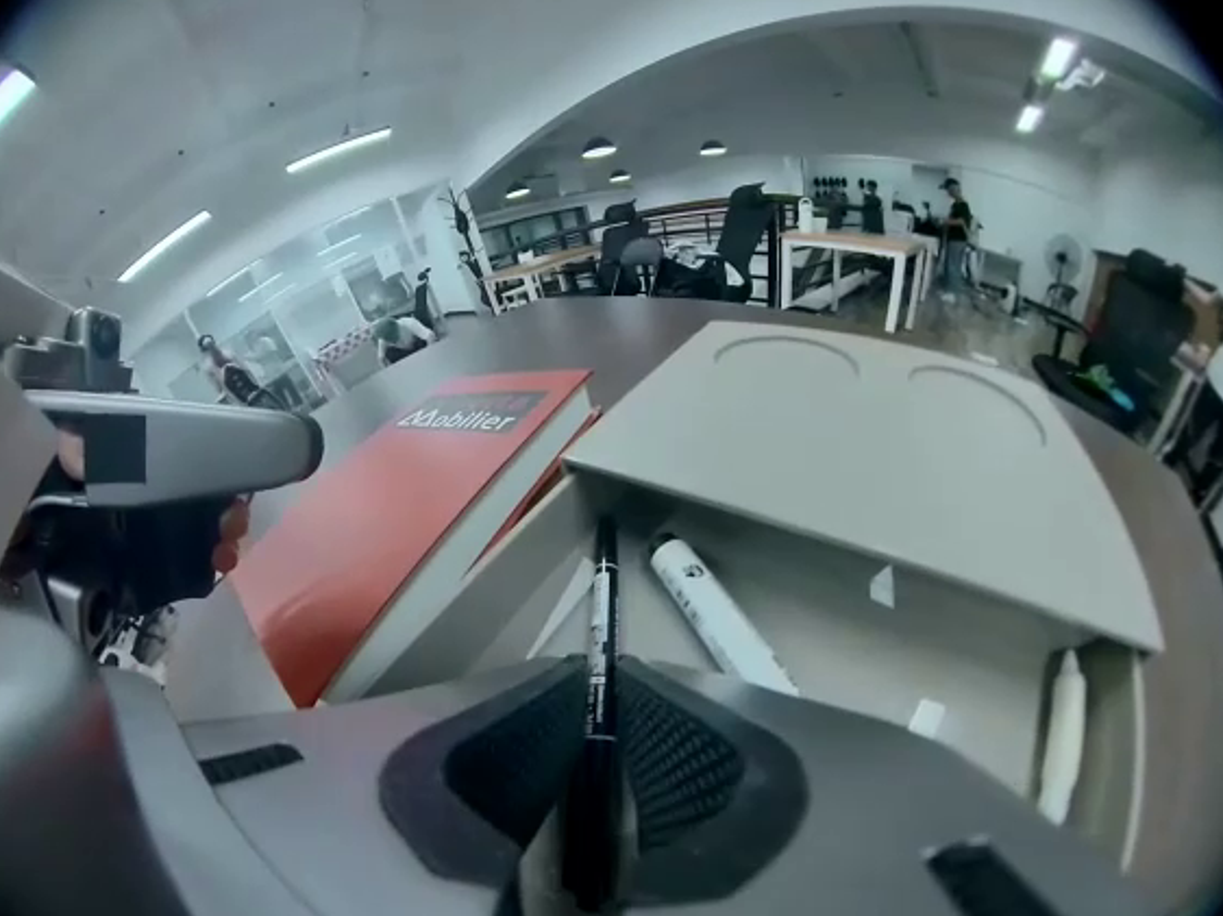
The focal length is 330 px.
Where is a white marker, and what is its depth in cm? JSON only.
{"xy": [714, 610], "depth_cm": 10.0}
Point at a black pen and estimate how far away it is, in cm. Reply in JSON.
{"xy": [597, 666], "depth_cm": 10.6}
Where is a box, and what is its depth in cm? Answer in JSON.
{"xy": [880, 464], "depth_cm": 9.4}
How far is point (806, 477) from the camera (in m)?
0.10
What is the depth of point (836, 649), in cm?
9.2
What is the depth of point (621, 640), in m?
0.12
